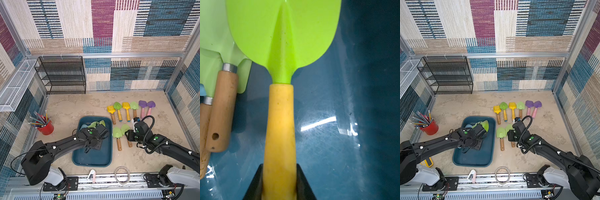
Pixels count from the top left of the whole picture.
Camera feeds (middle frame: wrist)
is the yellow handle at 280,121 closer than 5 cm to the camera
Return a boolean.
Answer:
False
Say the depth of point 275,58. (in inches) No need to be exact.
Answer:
About 3 in from the camera.
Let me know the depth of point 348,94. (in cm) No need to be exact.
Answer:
Its depth is about 14 cm.
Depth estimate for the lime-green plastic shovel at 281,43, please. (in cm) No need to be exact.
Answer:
The camera is 7 cm from the lime-green plastic shovel at 281,43.
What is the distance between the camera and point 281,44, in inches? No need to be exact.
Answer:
It's about 3 in away.
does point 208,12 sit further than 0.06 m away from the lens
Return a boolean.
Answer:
True
